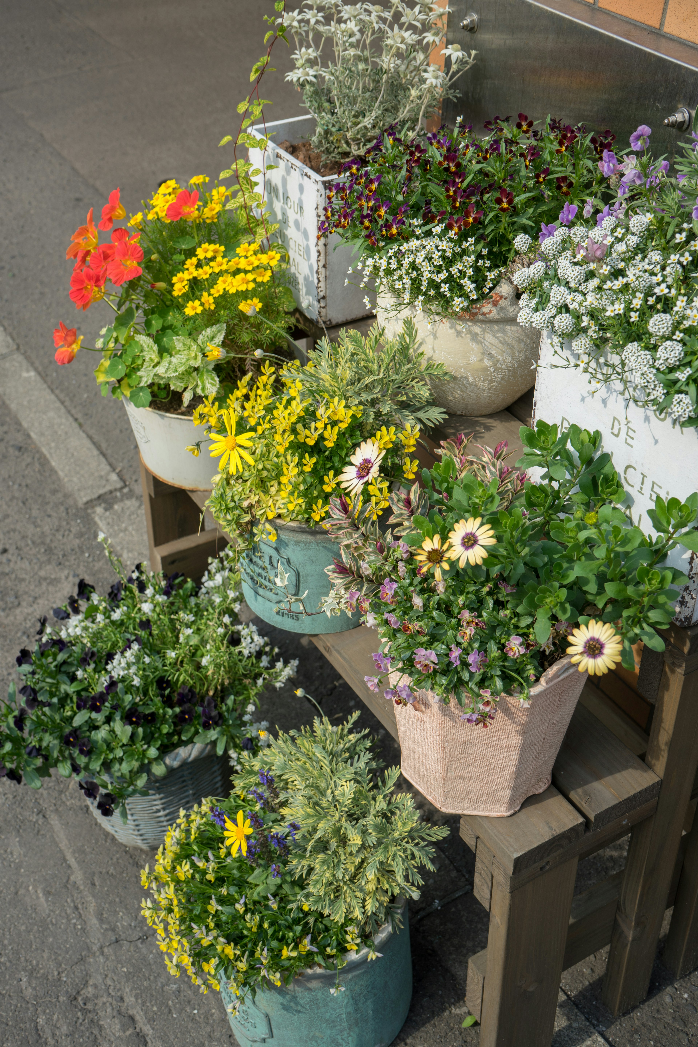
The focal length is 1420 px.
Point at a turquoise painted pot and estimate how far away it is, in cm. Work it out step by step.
Location: (299, 580)
Endpoints: (272, 521), (317, 632)
Size in pixels = sqrt((317 - 272)^2 + (632 - 521)^2) = 120 px
Real size ≈ 13.1 cm
Depth = focal length * real size / size in pixels = 1420 * 13.1 / 120 = 155.0 cm
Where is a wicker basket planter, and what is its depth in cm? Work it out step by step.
Location: (491, 750)
Endpoints: (405, 777), (573, 712)
Size in pixels = sqrt((573 - 405)^2 + (777 - 712)^2) = 180 px
Real size ≈ 17.1 cm
Depth = focal length * real size / size in pixels = 1420 * 17.1 / 180 = 134.9 cm
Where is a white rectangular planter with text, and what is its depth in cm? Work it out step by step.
Location: (304, 225)
Endpoints: (272, 122), (339, 322)
Size in pixels = sqrt((339 - 272)^2 + (322 - 122)^2) = 211 px
Real size ≈ 25.5 cm
Depth = focal length * real size / size in pixels = 1420 * 25.5 / 211 = 171.6 cm
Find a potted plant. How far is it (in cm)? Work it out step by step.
Location: (314, 462)
Endpoints: (245, 598), (379, 330)
Size in pixels = sqrt((379 - 245)^2 + (598 - 330)^2) = 300 px
Real size ≈ 31.8 cm
Depth = focal length * real size / size in pixels = 1420 * 31.8 / 300 = 150.5 cm
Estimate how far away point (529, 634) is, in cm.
128.7
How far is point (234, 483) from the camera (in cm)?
151.7
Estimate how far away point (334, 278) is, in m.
1.720
